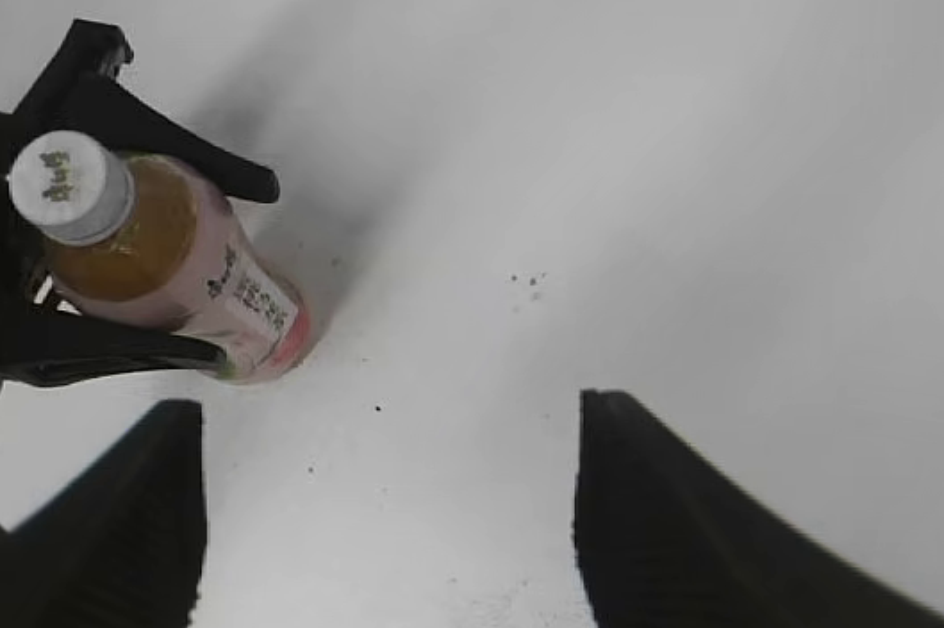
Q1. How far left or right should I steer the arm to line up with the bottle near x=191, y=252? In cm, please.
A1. left 6.2 centimeters

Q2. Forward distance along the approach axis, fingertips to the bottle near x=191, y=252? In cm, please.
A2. 16.3 centimeters

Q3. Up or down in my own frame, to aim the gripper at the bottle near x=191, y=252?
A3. down

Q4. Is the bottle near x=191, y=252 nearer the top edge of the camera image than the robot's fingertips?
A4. yes

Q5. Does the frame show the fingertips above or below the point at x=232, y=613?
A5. above

